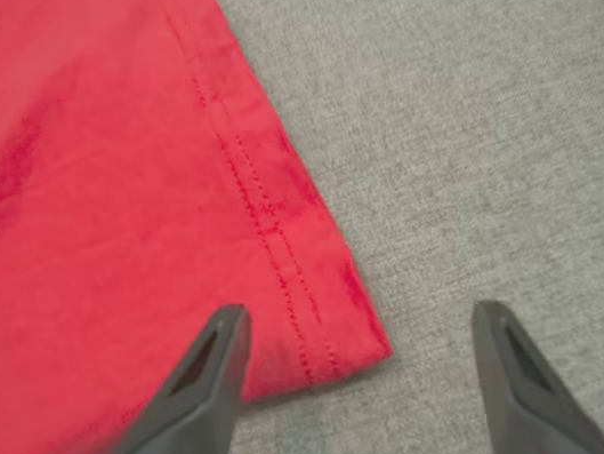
camera to the spot at (x=408, y=327) distance pls
Use cm. 12.0 centimeters
Which lies at the greater depth: the spot at (x=274, y=238) or the spot at (x=130, y=100)? the spot at (x=130, y=100)
What's the distance from my viewpoint to the spot at (x=482, y=197) (cm)? 13.3 centimeters
Distance of the spot at (x=130, y=100) relative to the spot at (x=482, y=197) (cm)? 10.8 centimeters
How long would a straight line from the spot at (x=483, y=417) to the spot at (x=274, y=238) be (cm)? 6.2 centimeters
